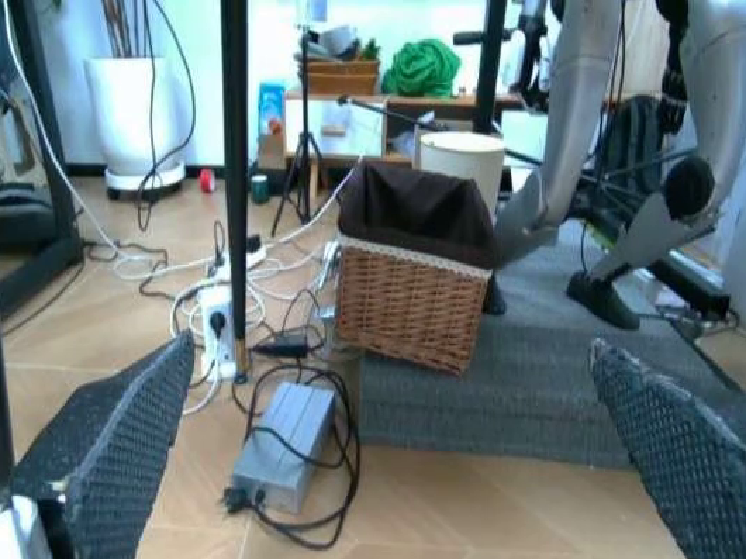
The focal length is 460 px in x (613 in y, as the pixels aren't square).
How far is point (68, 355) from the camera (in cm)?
124.2
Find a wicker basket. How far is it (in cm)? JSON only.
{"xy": [410, 306], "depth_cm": 93.3}
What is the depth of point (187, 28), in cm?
240.8
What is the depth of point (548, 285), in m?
1.32
